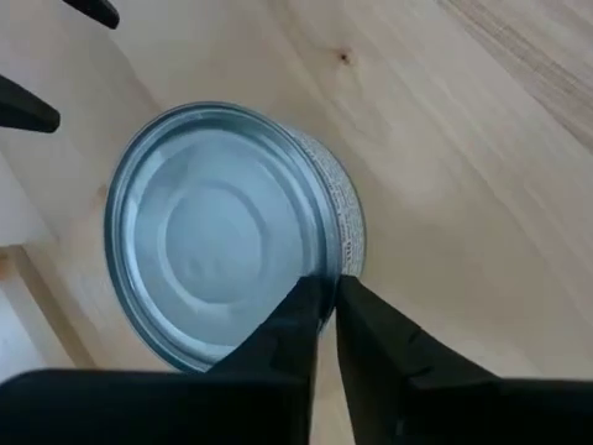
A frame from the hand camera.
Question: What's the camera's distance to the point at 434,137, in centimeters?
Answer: about 9.8 cm

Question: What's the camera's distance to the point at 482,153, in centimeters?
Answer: about 9.5 cm

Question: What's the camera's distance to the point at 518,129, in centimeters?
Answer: about 9.1 cm

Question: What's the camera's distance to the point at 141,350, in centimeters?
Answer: about 14.7 cm

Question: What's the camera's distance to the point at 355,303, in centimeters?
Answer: about 8.7 cm

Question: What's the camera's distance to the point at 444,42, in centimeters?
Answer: about 9.5 cm

